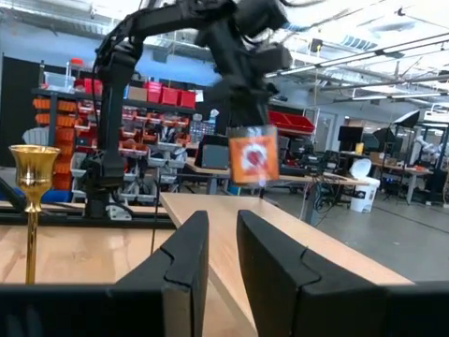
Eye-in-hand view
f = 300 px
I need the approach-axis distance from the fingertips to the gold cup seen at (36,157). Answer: 10.0cm.
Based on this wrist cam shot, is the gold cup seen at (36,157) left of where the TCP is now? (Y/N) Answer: Y.
